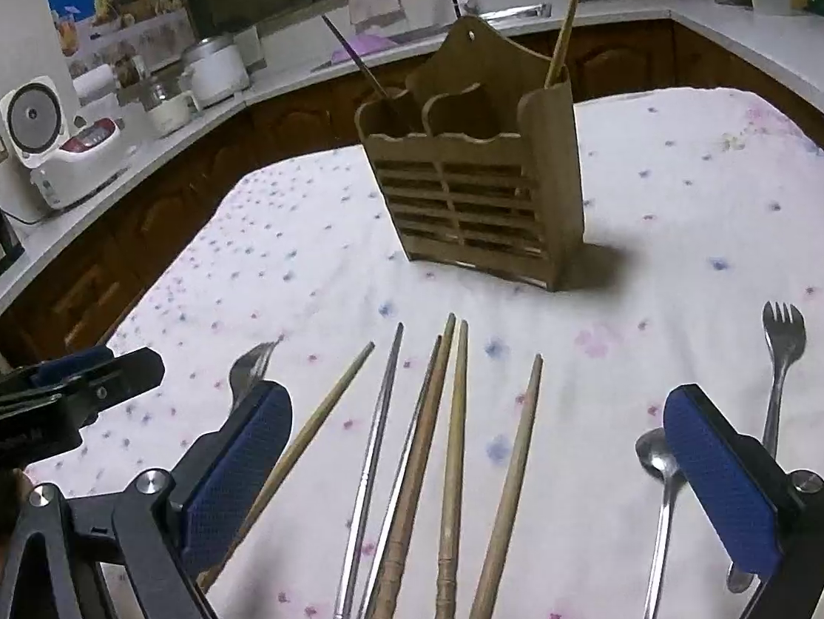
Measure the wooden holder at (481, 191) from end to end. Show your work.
Physical size ≈ 18.7 cm
Opposite edges: (456, 23), (479, 269)
Size in pixels = √((479 - 456)² + (269 - 23)²) = 247 px
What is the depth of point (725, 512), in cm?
7.1
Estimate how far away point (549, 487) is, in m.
0.199
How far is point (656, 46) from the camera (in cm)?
112.7
